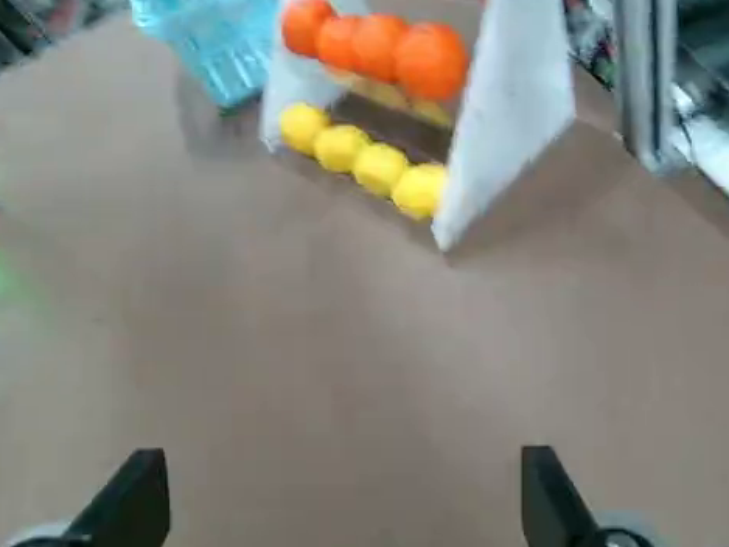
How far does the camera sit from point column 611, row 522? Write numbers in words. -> Forty-three centimetres
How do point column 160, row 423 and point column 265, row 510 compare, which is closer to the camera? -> Point column 265, row 510
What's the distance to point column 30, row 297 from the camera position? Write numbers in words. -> Eighty-four centimetres
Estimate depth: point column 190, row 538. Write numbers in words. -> Fifty-three centimetres
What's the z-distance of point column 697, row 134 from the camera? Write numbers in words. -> Fifty-eight centimetres
